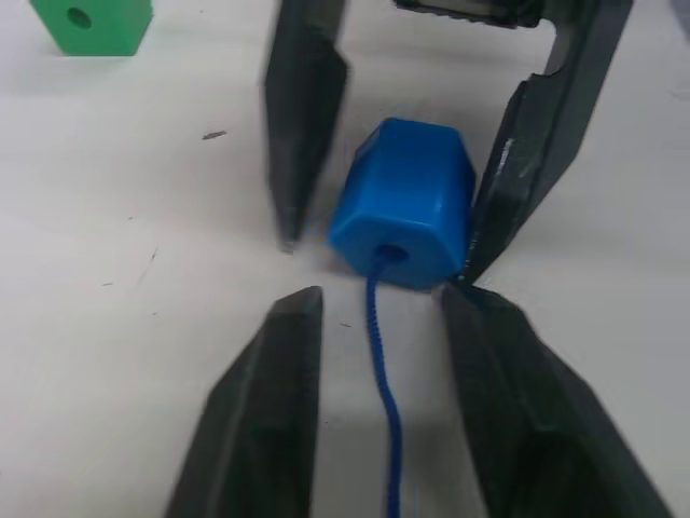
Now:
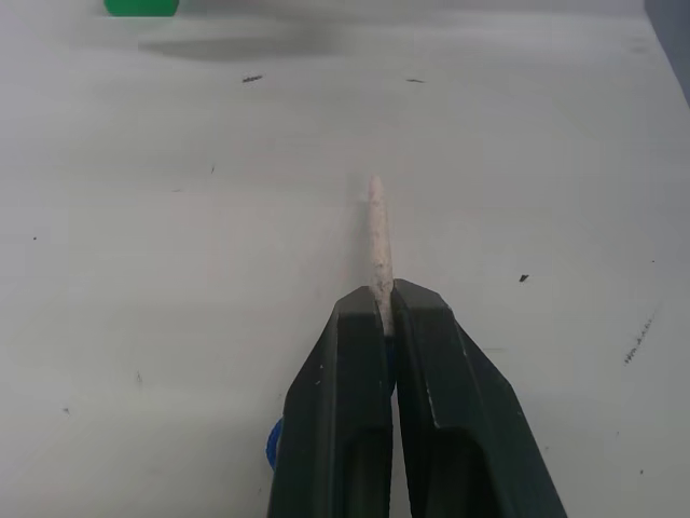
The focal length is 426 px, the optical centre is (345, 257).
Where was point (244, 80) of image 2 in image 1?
[204, 136]
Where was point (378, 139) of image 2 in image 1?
hidden
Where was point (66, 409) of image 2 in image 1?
out of view
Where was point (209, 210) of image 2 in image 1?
[142, 313]
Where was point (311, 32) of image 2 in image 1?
hidden
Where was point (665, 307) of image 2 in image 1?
out of view
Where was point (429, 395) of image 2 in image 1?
on the gripper
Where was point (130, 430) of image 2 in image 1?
out of view
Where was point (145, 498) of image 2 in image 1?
out of view
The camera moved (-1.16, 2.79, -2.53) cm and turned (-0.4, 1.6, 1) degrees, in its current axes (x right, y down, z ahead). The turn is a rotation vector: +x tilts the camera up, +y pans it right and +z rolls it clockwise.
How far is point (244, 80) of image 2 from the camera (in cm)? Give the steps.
In image 1: (204, 136)
Lens distortion: small
Corrected for the turn = (204, 136) rotated by (0.4, -1.6, -1) degrees = (188, 134)
Parallax in x = 188 - 244 = -56 px
Pixels from centre = 188 - 345 = -157 px
Depth = (focal length · move right - pixels from centre · move ahead) / parallax = (426 · (-1.16) - (-157) · (-2.53)) / (-56) = (-494.16 - 397.21) / (-56) = -891.37 / (-56) = 15.9 cm
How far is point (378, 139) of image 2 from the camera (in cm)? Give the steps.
In image 1: hidden, so can't triangulate
Estimated depth ≈ 14.1 cm
